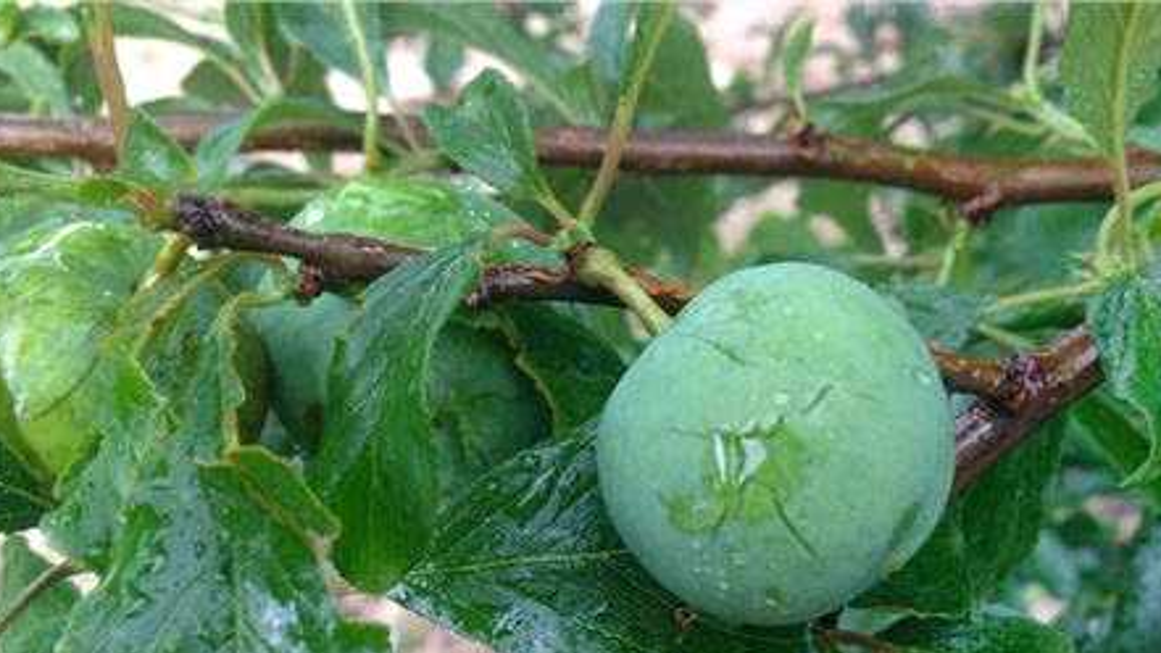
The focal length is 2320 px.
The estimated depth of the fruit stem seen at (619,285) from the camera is 10 in.
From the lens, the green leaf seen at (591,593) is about 10 in away.
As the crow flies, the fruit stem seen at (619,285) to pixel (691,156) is 6 in.
